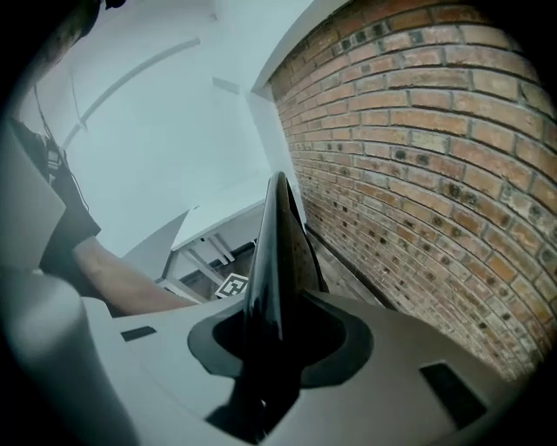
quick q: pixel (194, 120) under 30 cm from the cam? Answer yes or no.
no
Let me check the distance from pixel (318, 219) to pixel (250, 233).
Best guess: 74.3 cm.
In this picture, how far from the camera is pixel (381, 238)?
54.1 cm or so.
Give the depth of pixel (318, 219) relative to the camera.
About 112.5 cm from the camera.
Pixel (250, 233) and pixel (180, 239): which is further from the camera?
It's pixel (250, 233).
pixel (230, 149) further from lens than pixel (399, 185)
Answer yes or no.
yes
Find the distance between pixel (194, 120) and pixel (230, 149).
My estimate is 35.3 cm.
